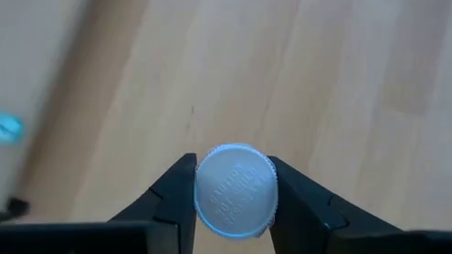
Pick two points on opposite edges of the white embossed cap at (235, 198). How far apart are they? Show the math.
Actual size ≈ 2.8 cm
Endpoints: (235, 143), (235, 238)
Apparent size = 238 − 143 = 95 px
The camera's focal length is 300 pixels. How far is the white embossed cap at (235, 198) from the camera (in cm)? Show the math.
Distance from the camera = focal length × actual size ÷ apparent size = 300 × 2.8 ÷ 95 = 8.8 cm
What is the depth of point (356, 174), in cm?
26.1
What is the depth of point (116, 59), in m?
0.28
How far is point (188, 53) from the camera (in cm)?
27.6
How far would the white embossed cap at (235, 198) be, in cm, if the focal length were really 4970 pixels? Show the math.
Distance from the camera = focal length × actual size ÷ apparent size = 4970 × 2.8 ÷ 95 = 146.5 cm
